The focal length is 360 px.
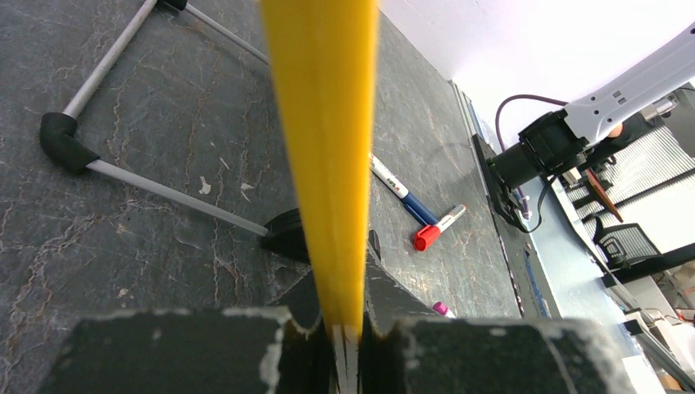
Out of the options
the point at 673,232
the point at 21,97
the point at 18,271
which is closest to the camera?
the point at 18,271

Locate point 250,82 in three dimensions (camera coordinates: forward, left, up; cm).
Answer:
(25.4, 7.4, 8.3)

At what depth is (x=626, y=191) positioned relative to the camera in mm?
3594

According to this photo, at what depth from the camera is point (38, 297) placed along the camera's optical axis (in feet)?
0.37

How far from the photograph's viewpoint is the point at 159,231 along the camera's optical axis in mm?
152

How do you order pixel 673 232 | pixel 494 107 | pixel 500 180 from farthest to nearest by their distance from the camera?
1. pixel 673 232
2. pixel 494 107
3. pixel 500 180

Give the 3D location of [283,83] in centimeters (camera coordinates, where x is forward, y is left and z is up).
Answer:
(4.1, 0.8, 1.3)

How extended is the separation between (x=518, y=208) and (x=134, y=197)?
56.6cm

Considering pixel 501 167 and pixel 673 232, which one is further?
pixel 673 232

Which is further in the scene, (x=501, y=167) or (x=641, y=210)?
(x=641, y=210)

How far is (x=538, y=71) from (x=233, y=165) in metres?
0.80

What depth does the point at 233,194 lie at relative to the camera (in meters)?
0.19

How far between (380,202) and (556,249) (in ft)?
1.71

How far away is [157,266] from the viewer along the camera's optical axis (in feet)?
0.47

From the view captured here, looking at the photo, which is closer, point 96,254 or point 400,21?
point 96,254

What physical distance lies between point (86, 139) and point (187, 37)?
0.11m

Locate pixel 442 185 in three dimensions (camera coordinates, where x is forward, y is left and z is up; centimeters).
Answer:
(41.8, -10.4, 1.5)

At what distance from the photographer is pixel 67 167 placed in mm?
134

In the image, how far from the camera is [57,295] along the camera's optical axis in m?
0.12

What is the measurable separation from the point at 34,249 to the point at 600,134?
0.57 m

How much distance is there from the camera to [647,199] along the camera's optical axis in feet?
11.47

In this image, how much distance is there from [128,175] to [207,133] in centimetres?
5.7

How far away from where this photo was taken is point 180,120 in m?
0.19
